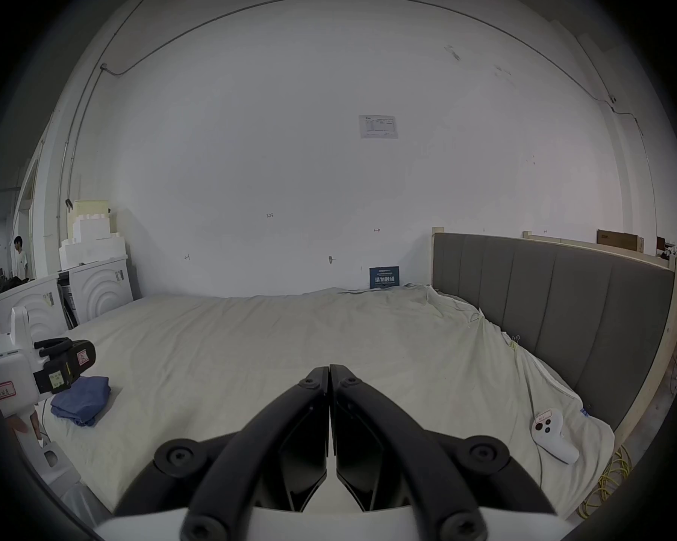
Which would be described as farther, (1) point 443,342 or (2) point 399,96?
(2) point 399,96

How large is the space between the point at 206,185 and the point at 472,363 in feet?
5.178

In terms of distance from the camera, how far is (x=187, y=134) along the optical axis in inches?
41.52

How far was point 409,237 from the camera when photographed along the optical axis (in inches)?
47.19

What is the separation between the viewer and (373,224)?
118.8cm

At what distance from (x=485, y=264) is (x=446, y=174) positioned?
30.46 inches

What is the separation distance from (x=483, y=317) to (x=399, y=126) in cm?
114.0

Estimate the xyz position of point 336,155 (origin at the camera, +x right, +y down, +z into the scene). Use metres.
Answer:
(-0.008, -0.658, 1.115)

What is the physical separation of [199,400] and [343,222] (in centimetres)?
106.4

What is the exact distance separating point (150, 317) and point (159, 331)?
9.87 inches

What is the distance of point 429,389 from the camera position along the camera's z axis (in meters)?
0.381

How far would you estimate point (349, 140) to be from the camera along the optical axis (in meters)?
1.097

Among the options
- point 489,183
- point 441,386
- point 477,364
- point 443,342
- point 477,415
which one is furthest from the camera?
point 489,183

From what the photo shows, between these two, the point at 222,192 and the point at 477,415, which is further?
the point at 222,192

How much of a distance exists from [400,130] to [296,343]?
126.5cm

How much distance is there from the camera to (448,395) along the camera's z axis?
35.0 centimetres

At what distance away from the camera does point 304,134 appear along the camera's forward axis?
108.8cm

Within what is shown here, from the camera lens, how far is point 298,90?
40.22 inches

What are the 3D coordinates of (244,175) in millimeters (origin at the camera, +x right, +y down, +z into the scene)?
(-565, -577, 1132)

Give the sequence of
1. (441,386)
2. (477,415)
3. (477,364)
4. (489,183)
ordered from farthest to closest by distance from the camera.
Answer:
(489,183) > (477,364) > (441,386) > (477,415)

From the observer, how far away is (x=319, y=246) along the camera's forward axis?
1211 millimetres

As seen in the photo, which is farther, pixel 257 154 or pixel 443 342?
pixel 257 154

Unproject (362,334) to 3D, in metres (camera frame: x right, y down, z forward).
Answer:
(0.077, 0.202, 0.651)
